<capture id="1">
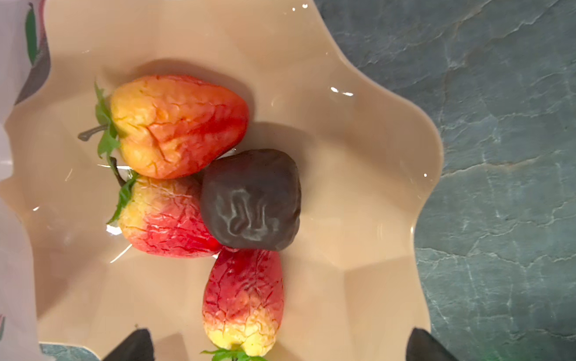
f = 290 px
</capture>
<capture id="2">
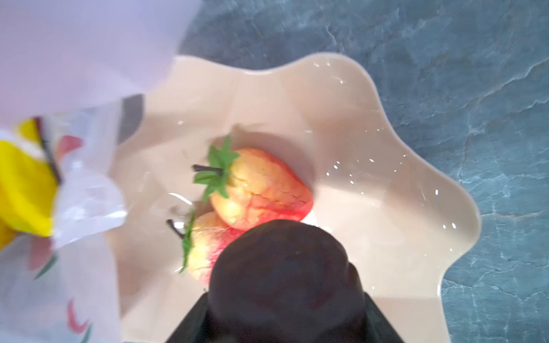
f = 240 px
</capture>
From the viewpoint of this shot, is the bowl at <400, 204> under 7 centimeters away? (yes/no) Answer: no
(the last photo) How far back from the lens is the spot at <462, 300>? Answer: 19.6 centimeters
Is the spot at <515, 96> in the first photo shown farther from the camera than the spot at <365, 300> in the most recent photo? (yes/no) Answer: yes
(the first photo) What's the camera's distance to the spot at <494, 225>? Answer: 20.2 centimeters
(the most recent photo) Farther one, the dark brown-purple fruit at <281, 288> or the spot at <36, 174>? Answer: the spot at <36, 174>
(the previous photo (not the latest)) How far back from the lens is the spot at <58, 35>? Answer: 14.1 centimeters
